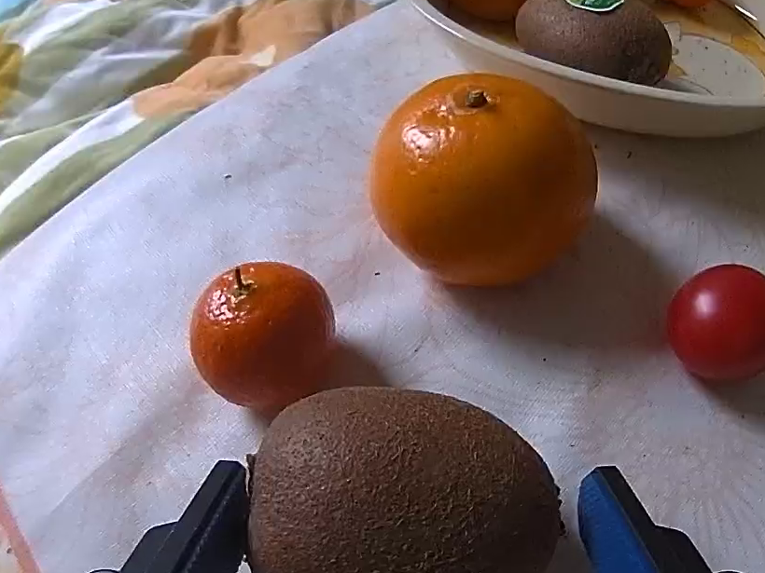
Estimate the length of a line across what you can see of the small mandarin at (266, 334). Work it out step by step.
True size: about 3.6 cm
Opposite edges: (198, 371), (328, 301)
Size in pixels = sqrt((328 - 198)^2 + (371 - 301)^2) = 148 px
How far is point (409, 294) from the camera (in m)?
0.162
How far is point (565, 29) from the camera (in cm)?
17.1
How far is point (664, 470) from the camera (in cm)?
13.0
